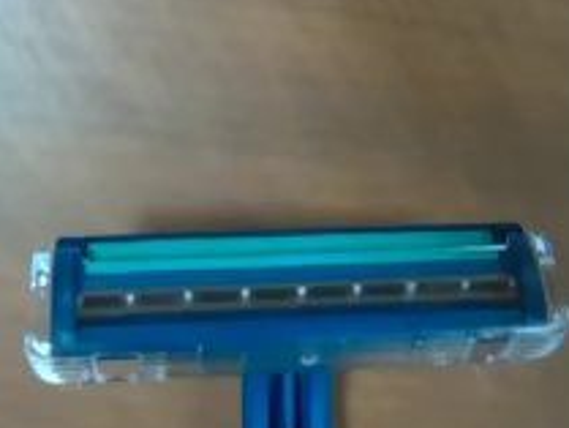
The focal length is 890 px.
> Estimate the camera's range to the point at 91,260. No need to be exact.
That's 80 millimetres.
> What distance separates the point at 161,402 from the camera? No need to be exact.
About 93 millimetres from the camera.
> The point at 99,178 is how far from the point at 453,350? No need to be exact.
They're about 39 millimetres apart.
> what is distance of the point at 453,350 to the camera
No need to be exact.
Its depth is about 79 millimetres.
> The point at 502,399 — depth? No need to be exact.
About 93 millimetres.
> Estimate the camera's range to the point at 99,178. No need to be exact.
Around 89 millimetres.
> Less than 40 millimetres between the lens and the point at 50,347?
Nope.
